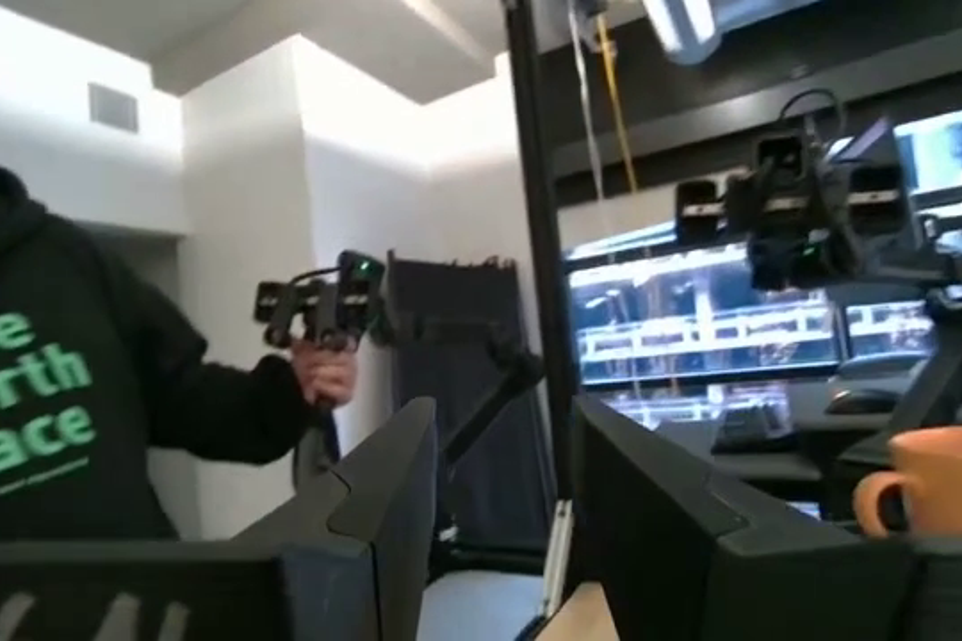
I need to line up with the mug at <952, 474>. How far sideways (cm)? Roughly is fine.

Just about 25 centimeters right.

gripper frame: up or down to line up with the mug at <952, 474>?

It's down.

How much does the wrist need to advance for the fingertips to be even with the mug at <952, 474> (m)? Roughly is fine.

0.15 meters ahead.

